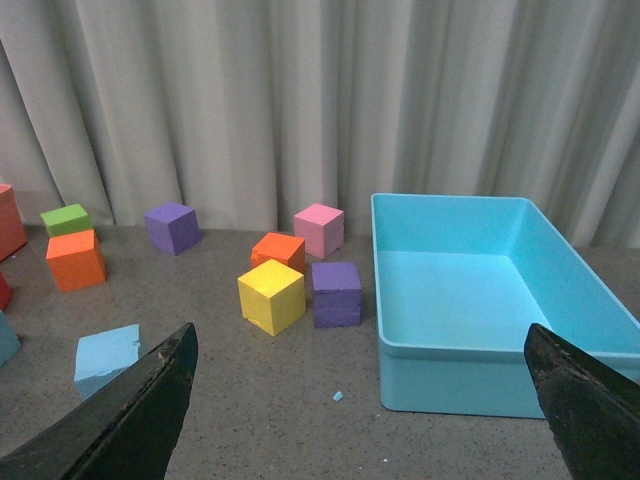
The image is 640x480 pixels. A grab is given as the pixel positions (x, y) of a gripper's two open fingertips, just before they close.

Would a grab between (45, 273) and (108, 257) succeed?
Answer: Yes

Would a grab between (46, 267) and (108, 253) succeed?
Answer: Yes

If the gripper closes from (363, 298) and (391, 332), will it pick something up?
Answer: No

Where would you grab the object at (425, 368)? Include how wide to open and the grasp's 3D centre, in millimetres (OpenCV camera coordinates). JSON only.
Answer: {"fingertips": [[351, 304], [403, 324]], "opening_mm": 59, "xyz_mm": [58, 72, 415]}

